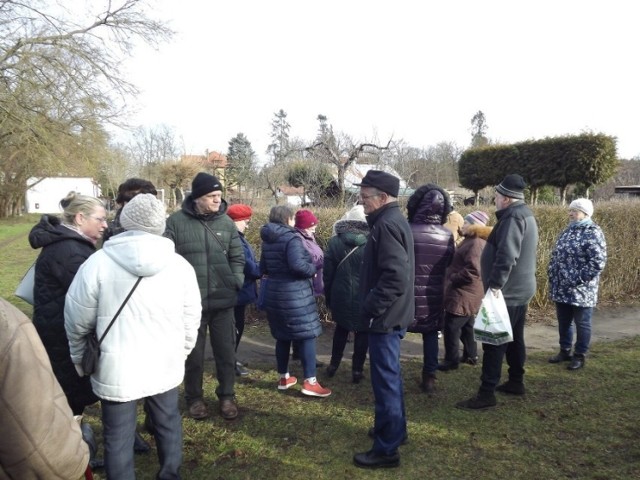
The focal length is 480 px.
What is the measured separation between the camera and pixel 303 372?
16.0 feet

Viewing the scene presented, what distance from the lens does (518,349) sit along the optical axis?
4387 millimetres

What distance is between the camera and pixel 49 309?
2.90 meters

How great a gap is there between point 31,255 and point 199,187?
52.0 feet

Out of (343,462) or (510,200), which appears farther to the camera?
(510,200)

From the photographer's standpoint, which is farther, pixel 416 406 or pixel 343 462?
pixel 416 406

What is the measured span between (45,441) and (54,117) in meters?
20.1

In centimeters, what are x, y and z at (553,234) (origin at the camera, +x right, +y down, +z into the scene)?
(386, -9, 788)

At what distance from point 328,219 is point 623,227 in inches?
219

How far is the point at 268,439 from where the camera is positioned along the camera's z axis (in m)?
3.65

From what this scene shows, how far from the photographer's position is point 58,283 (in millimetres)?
2885

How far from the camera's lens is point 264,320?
704 centimetres

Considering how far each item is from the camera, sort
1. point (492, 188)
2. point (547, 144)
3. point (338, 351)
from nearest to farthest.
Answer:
1. point (338, 351)
2. point (547, 144)
3. point (492, 188)

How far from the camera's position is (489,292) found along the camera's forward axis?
13.4 ft

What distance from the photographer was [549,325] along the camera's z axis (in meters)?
7.09

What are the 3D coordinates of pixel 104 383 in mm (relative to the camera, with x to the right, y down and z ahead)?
(-1139, 758, 2518)

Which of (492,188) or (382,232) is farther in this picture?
(492,188)

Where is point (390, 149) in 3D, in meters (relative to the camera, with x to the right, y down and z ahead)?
(2.30, -2.96, 15.56)

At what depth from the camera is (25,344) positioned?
1397 mm

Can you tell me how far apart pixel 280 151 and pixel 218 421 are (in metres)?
14.4

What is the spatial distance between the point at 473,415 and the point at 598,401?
1.22 m

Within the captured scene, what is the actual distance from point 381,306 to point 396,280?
0.20 m

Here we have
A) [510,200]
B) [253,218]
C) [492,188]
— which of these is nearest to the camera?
[510,200]
